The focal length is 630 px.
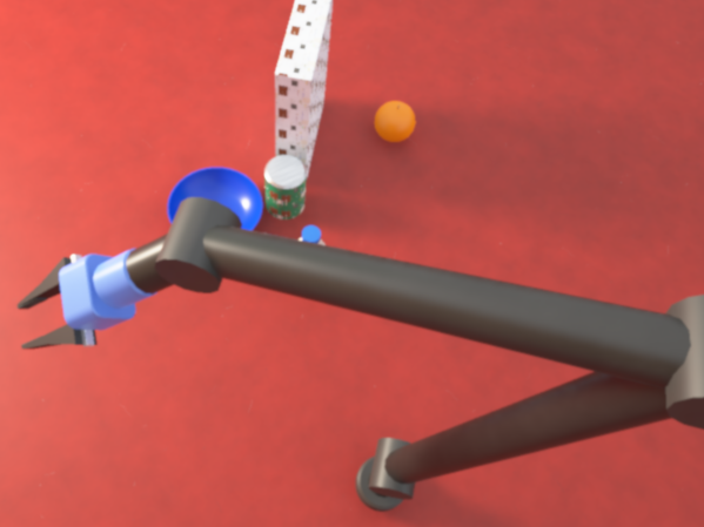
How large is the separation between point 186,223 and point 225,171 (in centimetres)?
66.2

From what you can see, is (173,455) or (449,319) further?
(173,455)

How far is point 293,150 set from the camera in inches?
44.72

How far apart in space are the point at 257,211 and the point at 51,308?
39.6cm

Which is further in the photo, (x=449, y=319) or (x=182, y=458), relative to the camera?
(x=182, y=458)

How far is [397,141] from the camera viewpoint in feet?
4.205

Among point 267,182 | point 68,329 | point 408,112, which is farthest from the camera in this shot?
point 408,112

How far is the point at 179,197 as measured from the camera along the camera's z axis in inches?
45.62

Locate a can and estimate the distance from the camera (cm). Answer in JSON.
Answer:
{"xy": [285, 187], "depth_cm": 109.6}

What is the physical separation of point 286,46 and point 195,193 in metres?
0.337

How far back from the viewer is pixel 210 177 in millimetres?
1187

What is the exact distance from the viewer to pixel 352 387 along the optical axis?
3.446ft

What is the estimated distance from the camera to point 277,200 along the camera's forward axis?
3.711ft

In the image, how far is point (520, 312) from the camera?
16.62 inches

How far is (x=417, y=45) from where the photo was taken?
1.445m

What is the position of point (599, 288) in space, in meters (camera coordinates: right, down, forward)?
(0.462, 0.046, 1.191)

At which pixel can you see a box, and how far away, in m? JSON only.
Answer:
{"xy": [302, 74], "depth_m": 0.981}

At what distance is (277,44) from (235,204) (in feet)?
1.442

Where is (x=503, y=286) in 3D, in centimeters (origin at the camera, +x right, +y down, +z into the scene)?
(10.5, 1.6, 43.8)
